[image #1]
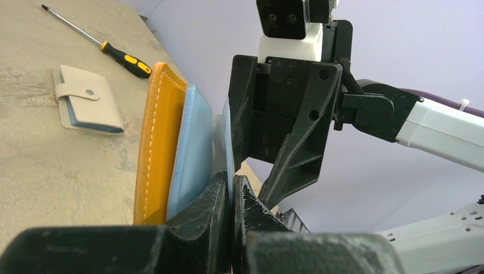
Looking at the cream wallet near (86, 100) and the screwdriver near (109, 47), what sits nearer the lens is the cream wallet.
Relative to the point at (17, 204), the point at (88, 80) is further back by 133 mm.
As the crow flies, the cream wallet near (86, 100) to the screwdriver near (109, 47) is 183 mm.
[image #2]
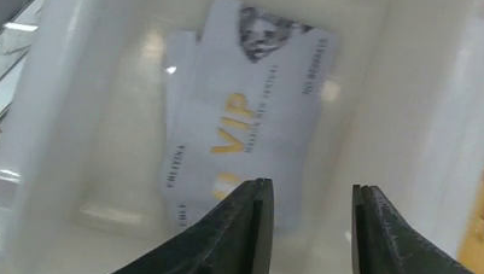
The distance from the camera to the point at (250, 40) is 217 mm.
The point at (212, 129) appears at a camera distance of 221 mm.
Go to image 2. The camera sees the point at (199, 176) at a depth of 225 mm.
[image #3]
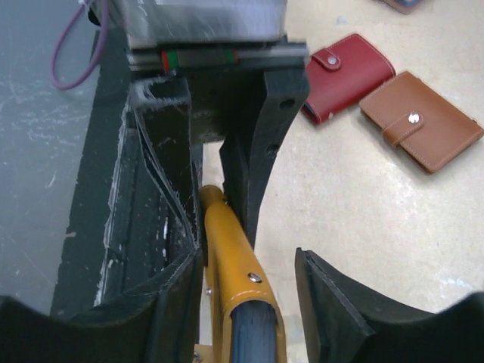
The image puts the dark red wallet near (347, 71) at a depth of 360 mm.
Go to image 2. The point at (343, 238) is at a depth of 204 mm.
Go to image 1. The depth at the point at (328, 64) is 192 mm.
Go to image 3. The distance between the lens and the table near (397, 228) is 306 mm.
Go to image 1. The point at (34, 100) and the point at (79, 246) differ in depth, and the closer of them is the point at (79, 246).
